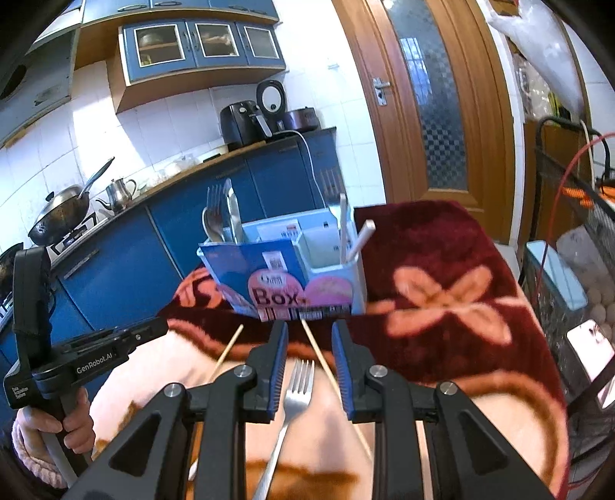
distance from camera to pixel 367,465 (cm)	12.4
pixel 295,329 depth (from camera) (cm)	26.6
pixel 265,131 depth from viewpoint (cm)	107.2
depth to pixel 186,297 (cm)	42.1
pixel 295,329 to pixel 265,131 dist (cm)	113.9
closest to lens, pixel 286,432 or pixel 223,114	pixel 286,432
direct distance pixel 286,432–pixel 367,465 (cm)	7.4
